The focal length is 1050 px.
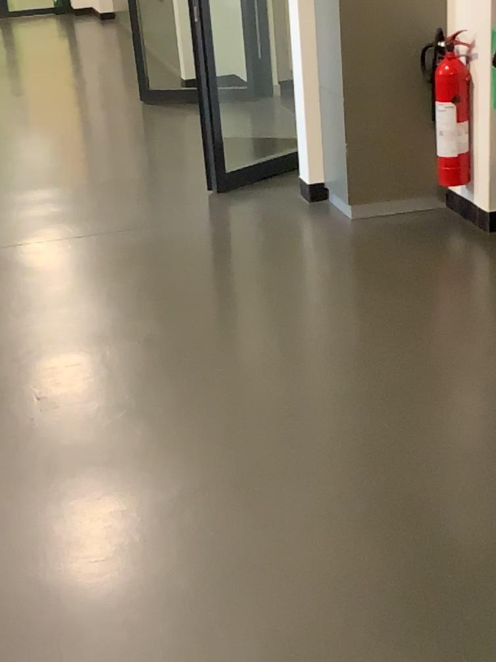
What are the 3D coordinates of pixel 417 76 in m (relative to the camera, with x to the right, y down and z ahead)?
(0.78, -1.17, 4.78)

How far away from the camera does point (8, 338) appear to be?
3.94 meters

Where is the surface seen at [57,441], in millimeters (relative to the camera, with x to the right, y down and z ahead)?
(-565, 329, 3150)

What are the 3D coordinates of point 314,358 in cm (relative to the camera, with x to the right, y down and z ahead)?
(22, 9, 356)

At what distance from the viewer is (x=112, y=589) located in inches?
97.6

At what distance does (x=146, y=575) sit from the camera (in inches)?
99.2

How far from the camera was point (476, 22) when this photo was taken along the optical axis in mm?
4336

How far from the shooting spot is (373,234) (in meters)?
4.74

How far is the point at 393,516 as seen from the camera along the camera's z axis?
105 inches

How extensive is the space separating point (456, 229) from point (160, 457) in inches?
88.2

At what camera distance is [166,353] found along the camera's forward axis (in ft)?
12.1

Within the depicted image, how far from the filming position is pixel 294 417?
3186mm

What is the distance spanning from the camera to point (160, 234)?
4962 millimetres
